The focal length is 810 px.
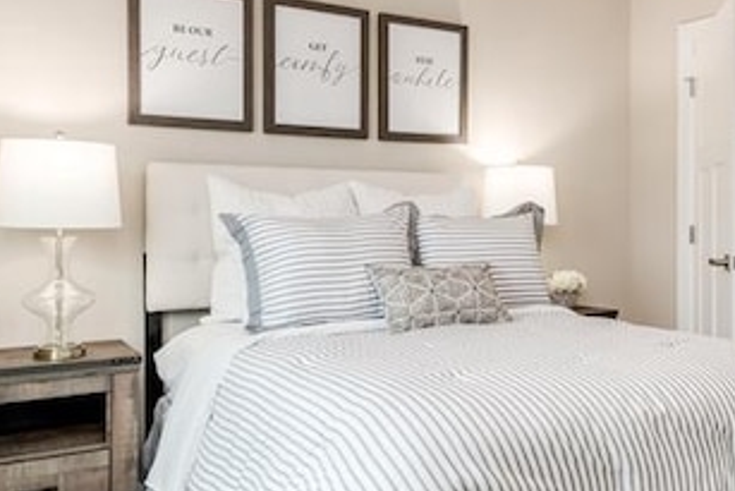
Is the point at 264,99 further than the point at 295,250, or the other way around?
the point at 264,99

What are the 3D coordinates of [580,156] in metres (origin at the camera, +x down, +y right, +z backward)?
(-0.50, 1.20, -4.40)

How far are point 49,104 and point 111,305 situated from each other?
788 mm

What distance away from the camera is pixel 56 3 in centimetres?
320

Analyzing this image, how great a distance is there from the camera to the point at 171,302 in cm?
326

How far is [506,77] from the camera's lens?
4.15 meters

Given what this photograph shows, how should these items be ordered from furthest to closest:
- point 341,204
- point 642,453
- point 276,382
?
point 341,204, point 276,382, point 642,453

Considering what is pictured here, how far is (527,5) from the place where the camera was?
13.8 feet

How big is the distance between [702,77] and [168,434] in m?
2.80

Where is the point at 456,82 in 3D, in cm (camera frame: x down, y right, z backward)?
(-81, 45, -397)

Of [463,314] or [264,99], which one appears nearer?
[463,314]

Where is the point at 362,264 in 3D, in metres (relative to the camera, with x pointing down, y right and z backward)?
(0.07, -0.01, -2.88)

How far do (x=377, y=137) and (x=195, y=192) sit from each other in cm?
92

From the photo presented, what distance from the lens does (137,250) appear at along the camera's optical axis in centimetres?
332

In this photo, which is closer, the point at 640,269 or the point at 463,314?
the point at 463,314

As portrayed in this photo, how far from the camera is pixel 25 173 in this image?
9.10 feet

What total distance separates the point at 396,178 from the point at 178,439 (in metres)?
1.58

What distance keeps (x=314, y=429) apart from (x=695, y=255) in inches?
116

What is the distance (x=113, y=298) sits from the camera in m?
3.28

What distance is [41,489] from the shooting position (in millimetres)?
2770

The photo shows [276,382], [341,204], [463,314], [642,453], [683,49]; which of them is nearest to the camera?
[642,453]

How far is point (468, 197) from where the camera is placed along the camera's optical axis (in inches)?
143

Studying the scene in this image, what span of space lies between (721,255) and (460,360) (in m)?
2.04
